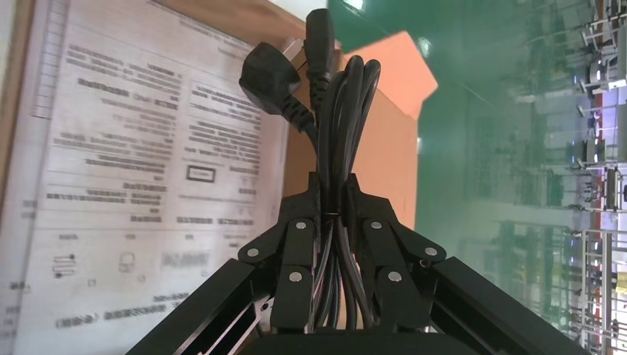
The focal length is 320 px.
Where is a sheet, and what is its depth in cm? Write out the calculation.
Position in the image: (134, 170)
Edges: (41, 171), (274, 203)
Size in pixels = √((274 - 41)² + (203 - 171)²) = 235 px
Physical size ≈ 14.9 cm
Distance from the camera = focal length · physical size / size in pixels = 320 · 14.9 / 235 = 20.3 cm
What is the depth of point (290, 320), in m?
0.073
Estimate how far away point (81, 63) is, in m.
0.171
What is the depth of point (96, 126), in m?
0.177
